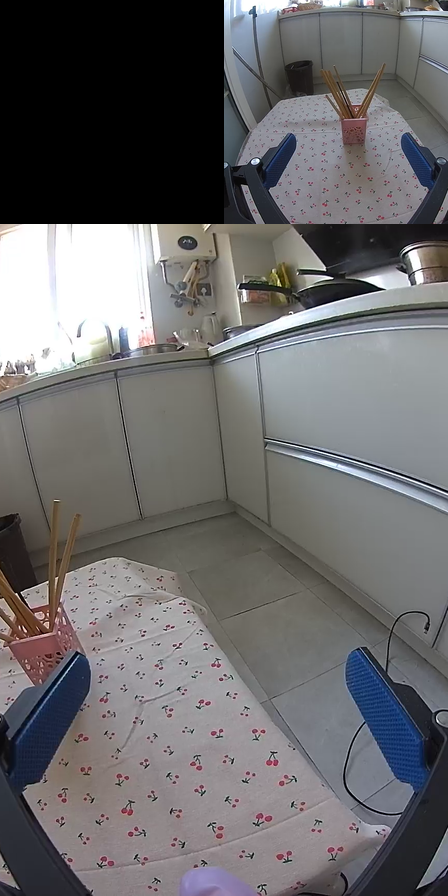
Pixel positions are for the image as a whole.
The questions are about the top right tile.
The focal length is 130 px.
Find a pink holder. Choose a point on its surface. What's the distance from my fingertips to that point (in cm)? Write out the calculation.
Where the fingertips would meet: pixel (349, 132), depth ≈ 13.1 cm
Pink holder: pixel (354, 127), depth ≈ 35.1 cm
Forward = object depth - fingertip depth = 35.1 - 13.1 = 22.0 cm
Right of the fingertips ≈ 1.4 cm
Down from the fingertips ≈ 4.5 cm
Distance = √(forward² + right² + down²) = √(22.0² + 1.4² + 4.5²) = 22.5 cm
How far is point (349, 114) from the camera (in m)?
0.382
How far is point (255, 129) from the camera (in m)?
0.421
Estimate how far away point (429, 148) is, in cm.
63.0
